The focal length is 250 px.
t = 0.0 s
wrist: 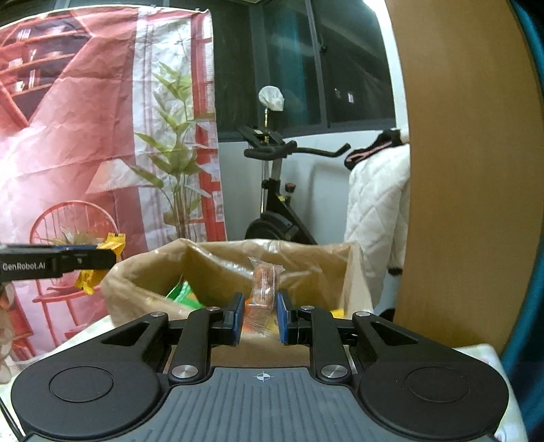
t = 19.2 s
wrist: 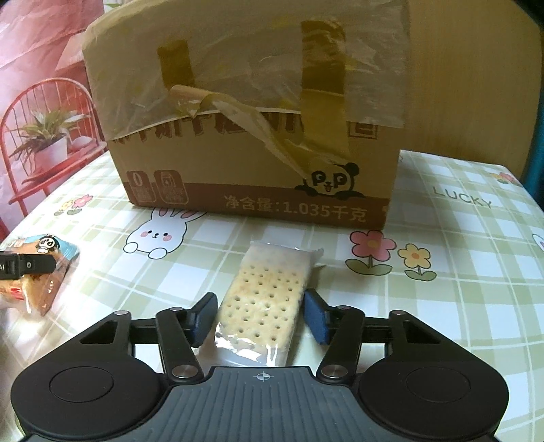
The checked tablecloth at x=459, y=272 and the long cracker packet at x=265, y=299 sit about 17.1 centimetres from each other.
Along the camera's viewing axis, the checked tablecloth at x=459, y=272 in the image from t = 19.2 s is 16.7 centimetres out.
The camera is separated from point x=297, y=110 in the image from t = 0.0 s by 157.5 centimetres.
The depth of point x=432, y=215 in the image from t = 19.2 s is 22.5 centimetres.
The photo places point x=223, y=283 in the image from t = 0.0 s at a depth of 41.8 centimetres.
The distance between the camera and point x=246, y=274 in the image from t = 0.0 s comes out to 40.3 centimetres.
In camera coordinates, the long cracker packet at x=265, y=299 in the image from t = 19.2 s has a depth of 13.2 centimetres.
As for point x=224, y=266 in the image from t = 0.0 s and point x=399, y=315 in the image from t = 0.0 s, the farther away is point x=399, y=315 in the image from t = 0.0 s.
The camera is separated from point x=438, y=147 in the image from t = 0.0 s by 38.8 centimetres.
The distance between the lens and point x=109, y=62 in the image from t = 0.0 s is 71.5 centimetres.
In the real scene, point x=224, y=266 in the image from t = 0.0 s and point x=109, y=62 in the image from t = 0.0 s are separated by 100.0 centimetres, point to point.
